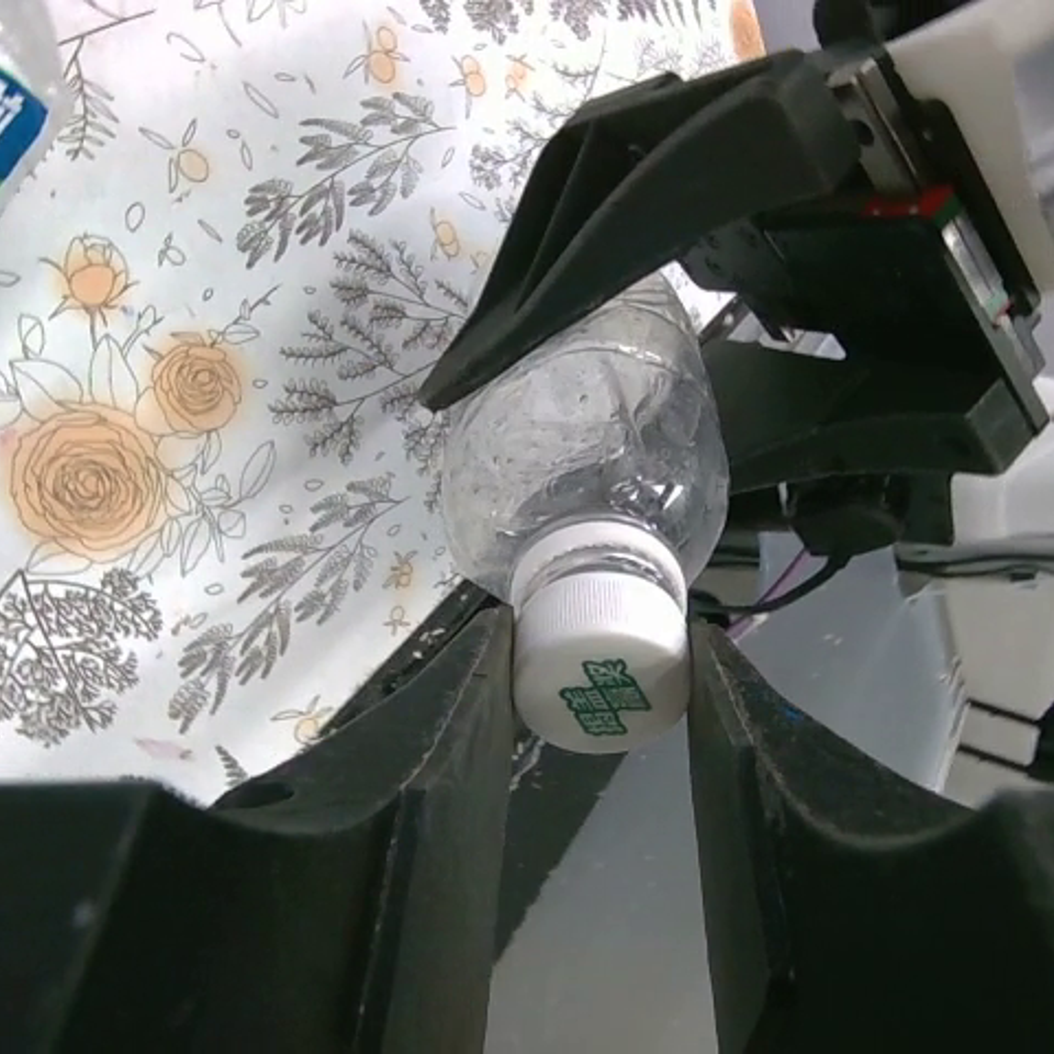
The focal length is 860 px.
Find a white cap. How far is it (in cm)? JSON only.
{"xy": [600, 679], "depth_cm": 13.4}
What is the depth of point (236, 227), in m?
0.262
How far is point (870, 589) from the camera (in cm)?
69.6
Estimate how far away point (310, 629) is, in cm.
28.5
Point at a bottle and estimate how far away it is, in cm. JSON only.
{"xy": [587, 460], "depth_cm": 16.5}
